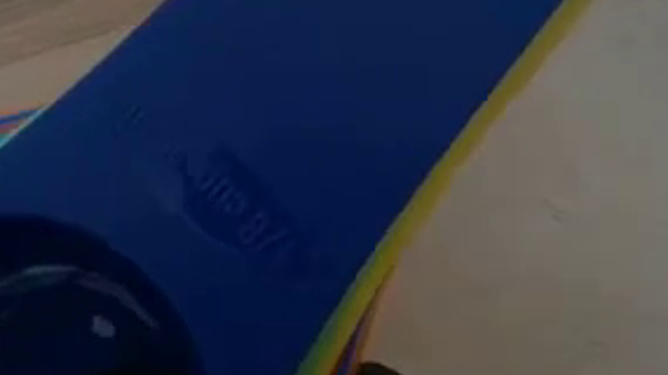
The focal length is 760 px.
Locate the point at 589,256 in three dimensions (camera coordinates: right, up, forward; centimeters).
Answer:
(4.8, -1.4, 15.6)

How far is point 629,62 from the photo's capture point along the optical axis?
0.155m

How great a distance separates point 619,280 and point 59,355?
10.6 cm

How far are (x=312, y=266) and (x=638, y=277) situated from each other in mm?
94

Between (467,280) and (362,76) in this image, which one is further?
(467,280)

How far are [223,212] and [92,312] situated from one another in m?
0.036

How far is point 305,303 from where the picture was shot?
8.4 cm

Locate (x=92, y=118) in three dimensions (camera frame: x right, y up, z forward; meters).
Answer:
(-0.028, 0.008, 0.085)

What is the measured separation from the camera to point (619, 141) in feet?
0.510

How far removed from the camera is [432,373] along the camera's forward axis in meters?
0.156

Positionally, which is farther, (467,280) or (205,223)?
(467,280)

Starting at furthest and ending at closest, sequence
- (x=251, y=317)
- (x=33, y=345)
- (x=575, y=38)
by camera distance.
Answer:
(x=575, y=38), (x=33, y=345), (x=251, y=317)

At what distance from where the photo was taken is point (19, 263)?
10.2cm

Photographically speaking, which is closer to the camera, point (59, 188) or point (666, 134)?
point (59, 188)

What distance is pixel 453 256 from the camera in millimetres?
156

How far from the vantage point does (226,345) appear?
0.083 meters

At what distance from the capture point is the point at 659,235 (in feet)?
0.511

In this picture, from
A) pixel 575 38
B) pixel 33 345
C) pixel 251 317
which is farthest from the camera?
pixel 575 38

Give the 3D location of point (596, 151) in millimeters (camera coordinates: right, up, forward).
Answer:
(48, 6, 156)

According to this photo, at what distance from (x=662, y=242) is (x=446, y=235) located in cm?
3.9

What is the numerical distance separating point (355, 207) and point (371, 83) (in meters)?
0.013

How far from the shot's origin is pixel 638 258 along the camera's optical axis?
0.156 m
